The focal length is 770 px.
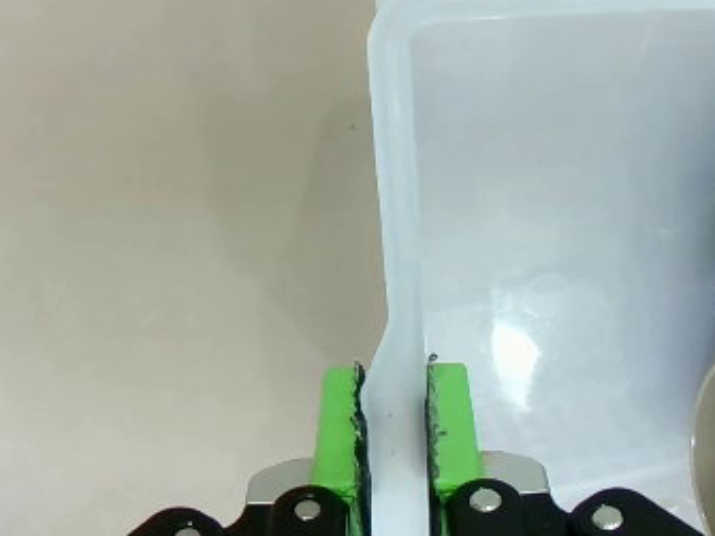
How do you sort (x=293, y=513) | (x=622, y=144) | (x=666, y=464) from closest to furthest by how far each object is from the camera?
(x=293, y=513) < (x=622, y=144) < (x=666, y=464)

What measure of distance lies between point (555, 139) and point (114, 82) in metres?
0.128

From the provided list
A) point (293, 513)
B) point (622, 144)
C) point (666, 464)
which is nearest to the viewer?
point (293, 513)

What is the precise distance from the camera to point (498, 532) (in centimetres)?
10.2

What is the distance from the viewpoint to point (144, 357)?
0.267 metres

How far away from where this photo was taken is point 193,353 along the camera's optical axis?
0.272 m

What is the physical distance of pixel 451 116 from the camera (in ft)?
0.575

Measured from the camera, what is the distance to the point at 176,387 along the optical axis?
27.9 centimetres

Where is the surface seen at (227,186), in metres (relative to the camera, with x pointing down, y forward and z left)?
(-0.025, 0.242, 0.041)

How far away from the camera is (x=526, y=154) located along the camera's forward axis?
0.610 ft

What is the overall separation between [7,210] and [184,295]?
0.218 feet

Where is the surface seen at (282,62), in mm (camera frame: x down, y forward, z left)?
(-61, 224, 22)

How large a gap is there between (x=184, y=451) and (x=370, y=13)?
0.184 meters

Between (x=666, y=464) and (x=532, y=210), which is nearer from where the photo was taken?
(x=532, y=210)

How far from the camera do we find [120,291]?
9.92 inches

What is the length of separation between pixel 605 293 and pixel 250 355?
0.128 meters

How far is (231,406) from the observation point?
28.9 centimetres

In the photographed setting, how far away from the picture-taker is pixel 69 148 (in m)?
0.228

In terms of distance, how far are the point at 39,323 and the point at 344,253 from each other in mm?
110

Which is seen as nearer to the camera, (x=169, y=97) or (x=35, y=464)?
(x=169, y=97)

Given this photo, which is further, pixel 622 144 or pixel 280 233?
pixel 280 233

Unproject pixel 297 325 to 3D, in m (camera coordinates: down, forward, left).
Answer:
(0.021, 0.272, 0.021)

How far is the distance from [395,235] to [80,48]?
0.125 metres
